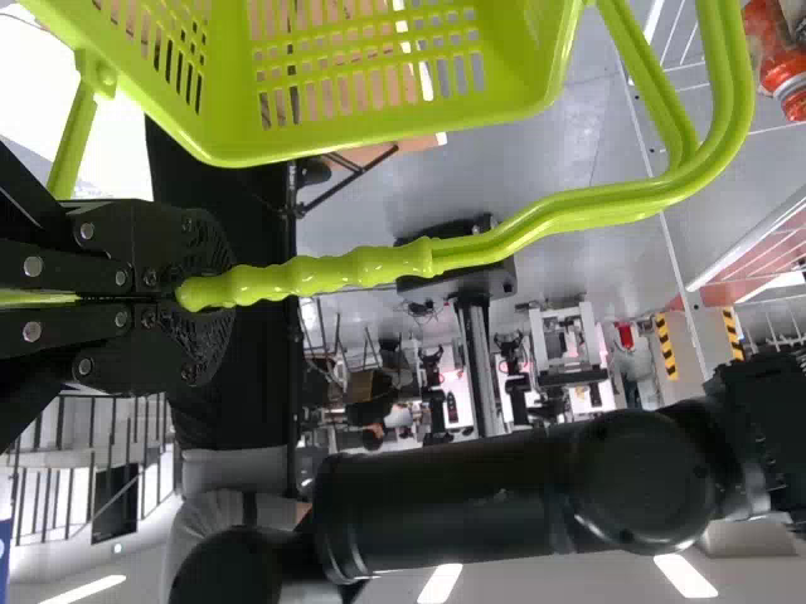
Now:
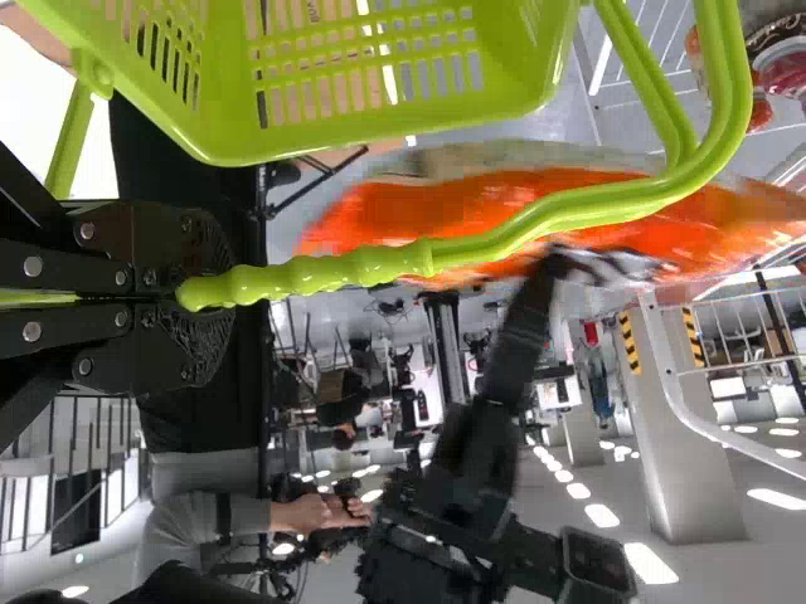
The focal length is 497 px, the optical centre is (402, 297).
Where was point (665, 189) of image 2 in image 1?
moved
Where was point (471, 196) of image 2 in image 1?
moved
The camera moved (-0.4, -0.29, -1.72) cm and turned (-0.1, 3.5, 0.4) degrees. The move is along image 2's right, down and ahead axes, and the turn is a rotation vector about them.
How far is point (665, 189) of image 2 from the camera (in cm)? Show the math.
Same point in image 1: it moved, so can't triangulate
Depth ~ 15.4 cm
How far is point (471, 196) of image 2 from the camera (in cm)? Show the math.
Same point in image 1: it moved, so can't triangulate
Depth ~ 22.4 cm
